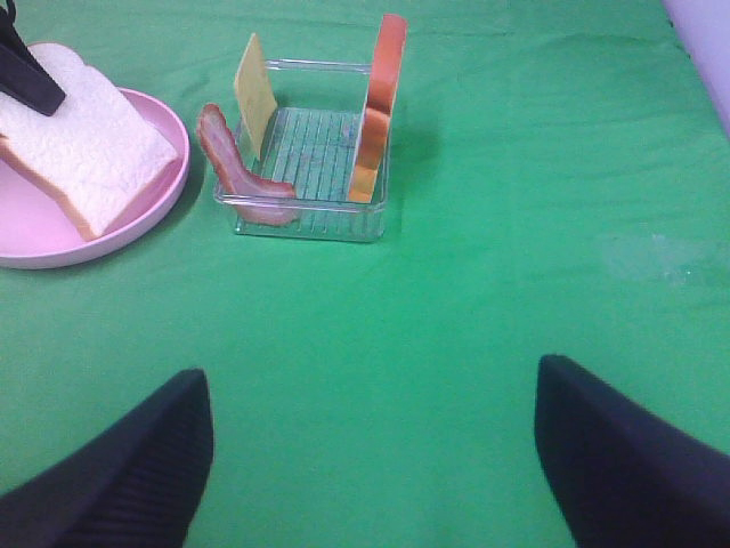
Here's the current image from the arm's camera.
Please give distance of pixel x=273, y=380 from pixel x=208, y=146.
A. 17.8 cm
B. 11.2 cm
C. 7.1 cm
A.
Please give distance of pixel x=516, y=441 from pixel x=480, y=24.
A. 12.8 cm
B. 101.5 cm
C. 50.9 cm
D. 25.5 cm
C.
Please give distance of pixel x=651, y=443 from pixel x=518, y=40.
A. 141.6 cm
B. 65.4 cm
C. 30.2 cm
B.
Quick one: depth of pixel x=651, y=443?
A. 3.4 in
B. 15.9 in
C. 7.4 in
A.
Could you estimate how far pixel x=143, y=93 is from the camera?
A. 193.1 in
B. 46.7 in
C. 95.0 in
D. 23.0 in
D.
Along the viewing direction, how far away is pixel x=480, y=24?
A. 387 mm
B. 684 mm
B.
